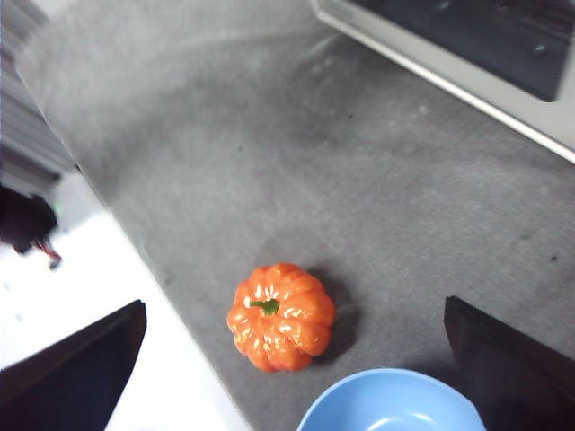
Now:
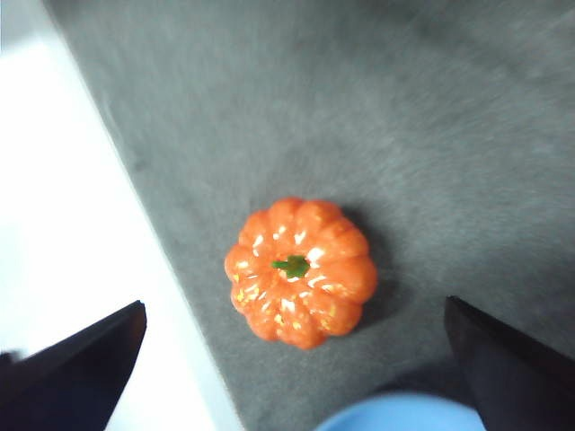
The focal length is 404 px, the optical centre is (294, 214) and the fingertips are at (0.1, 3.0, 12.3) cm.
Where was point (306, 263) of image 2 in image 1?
[275, 301]
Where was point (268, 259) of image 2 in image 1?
[252, 307]
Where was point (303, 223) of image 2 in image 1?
[270, 277]
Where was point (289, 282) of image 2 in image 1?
[268, 318]
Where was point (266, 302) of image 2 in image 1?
[256, 337]
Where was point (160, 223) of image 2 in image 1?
[187, 317]
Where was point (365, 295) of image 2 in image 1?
[324, 317]
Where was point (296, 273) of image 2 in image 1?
[271, 310]
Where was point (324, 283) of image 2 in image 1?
[290, 312]
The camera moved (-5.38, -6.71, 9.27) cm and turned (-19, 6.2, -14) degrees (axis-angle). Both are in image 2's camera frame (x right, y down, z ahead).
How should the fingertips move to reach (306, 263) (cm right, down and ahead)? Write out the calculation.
Same point in image 1: (275, 301)
Lens distortion: small
With the camera's turn undone = (275, 301) rotated by (19, -6.2, 14) degrees = (227, 154)
Parallax in y = 154 - 263 = -109 px
Pixels from centre = 154 - 214 = -60 px
Depth = (focal length · move down - pixels from centre · move ahead) / parallax = (404 · (-6.71) - (-60) · 9.27) / (-109) = (-2710.84 - (-556.2)) / (-109) = -2154.64 / (-109) = 19.8 cm
Right of the camera = (x - centre x) · depth / focal length = (306 - 294) · 19.8 / 404 = 0.6 cm
Down from the camera = (y - centre y) · depth / focal length = (263 - 214) · 19.8 / 404 = 2.4 cm
From the fingertips = (right, down, depth) - fingertips = (0.6, 2.4, 19.8) - (0.1, 3.0, 12.3) = (0.5, -0.6, 7.5) cm
Would closing now pinch that exact spot? no
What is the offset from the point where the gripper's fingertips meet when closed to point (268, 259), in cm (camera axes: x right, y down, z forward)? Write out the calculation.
Same point in image 1: (252, 307)
Lens distortion: small
With the camera's turn undone = (252, 307) rotated by (19, -6.2, 14) degrees = (203, 155)
Parallax in y = 155 - 259 = -104 px
Pixels from centre = 155 - 214 = -59 px
Depth = (focal length · move down - pixels from centre · move ahead) / parallax = (404 · (-6.71) - (-59) · 9.27) / (-104) = (-2710.84 - (-546.93)) / (-104) = -2163.91 / (-104) = 20.8 cm
Right of the camera = (x - centre x) · depth / focal length = (268 - 294) · 20.8 / 404 = -1.3 cm
Down from the camera = (y - centre y) · depth / focal length = (259 - 214) · 20.8 / 404 = 2.3 cm
From the fingertips = (right, down, depth) - fingertips = (-1.3, 2.3, 20.8) - (0.1, 3.0, 12.3) = (-1.4, -0.7, 8.5) cm
Would closing now pinch that exact spot? no
